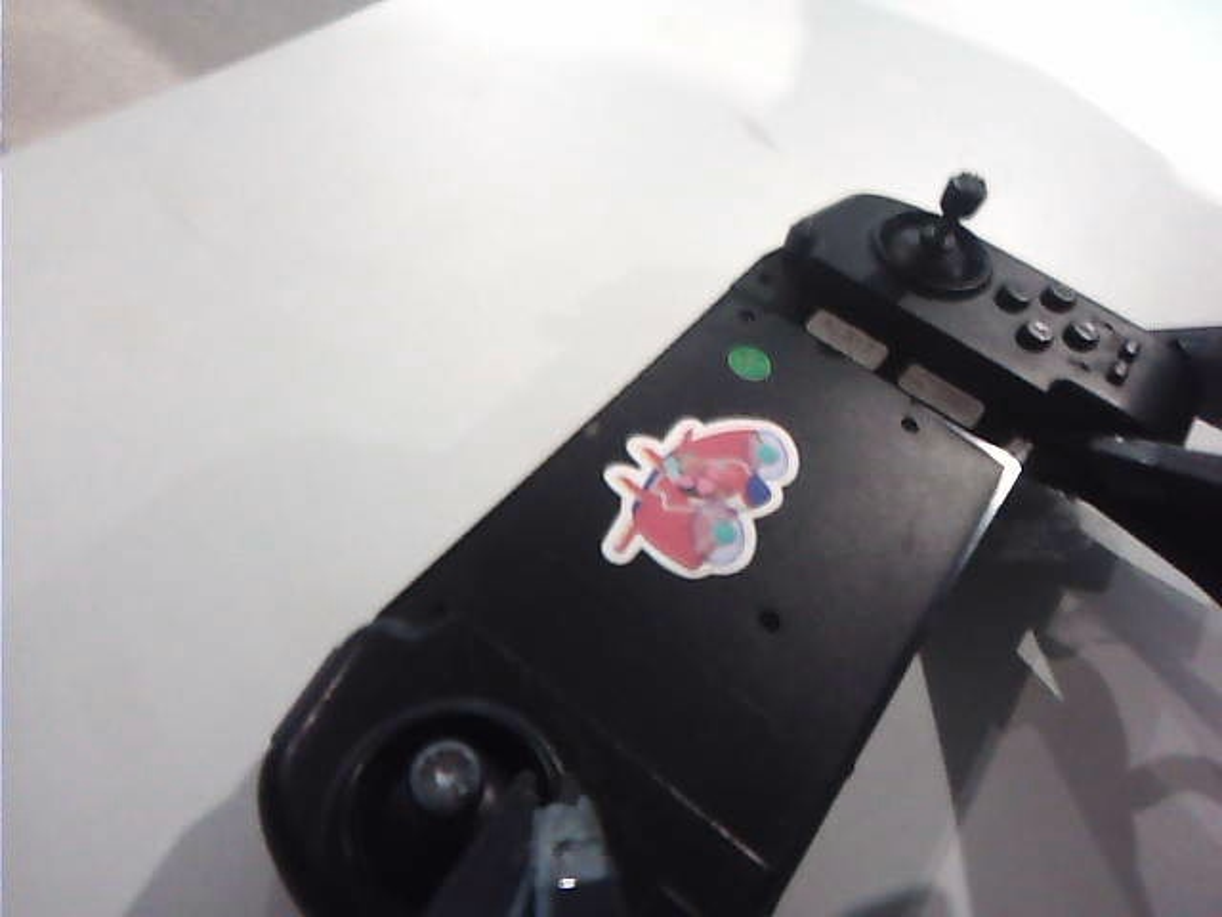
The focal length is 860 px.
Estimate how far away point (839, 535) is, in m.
0.18
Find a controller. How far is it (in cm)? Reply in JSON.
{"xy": [613, 711], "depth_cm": 14.8}
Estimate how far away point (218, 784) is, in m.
0.15
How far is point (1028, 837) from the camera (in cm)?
19.2
